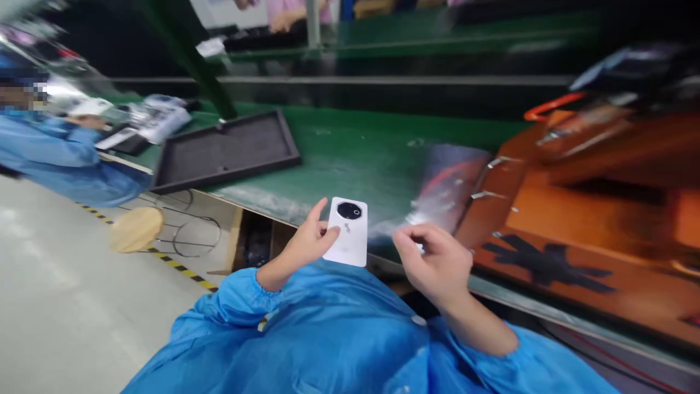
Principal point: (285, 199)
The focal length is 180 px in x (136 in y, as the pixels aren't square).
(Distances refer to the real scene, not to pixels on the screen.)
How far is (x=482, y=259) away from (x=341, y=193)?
0.25 metres

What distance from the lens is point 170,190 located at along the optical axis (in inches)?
19.36

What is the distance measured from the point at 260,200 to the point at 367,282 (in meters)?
0.35

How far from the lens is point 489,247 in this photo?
0.785 ft

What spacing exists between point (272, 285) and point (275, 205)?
21.4 centimetres

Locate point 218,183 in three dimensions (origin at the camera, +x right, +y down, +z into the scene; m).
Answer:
(-0.185, -0.059, 0.484)

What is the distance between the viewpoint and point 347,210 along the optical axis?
0.35m

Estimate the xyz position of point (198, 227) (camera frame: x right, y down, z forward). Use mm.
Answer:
(-661, 282, 1323)

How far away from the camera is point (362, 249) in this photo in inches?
12.02

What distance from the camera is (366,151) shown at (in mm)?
436

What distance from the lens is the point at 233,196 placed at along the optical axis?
465mm

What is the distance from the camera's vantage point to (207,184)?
47.8 cm

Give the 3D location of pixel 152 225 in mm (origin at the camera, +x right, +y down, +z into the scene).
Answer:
(-653, 168, 861)

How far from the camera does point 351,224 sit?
0.34 meters

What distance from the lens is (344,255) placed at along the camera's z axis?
0.30 meters
